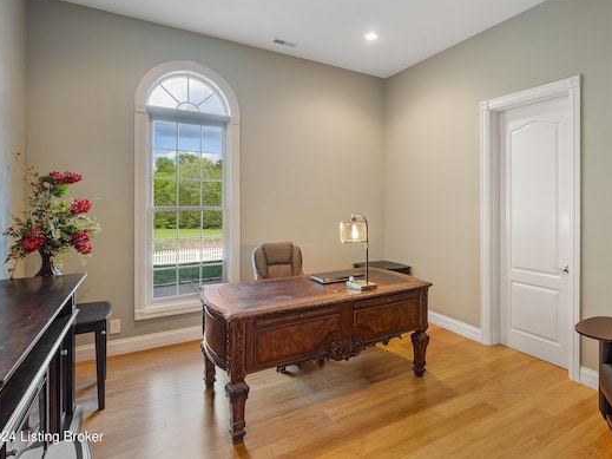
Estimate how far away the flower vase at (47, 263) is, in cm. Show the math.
Endpoints: (43, 250), (43, 276)
True span ≈ 18.3 cm
Span in the image = 276 − 250 = 26 px
Focal length ≈ 360 px
Depth = focal length × true span ÷ span in the image = 360 × 18.3 ÷ 26 = 253.4 cm
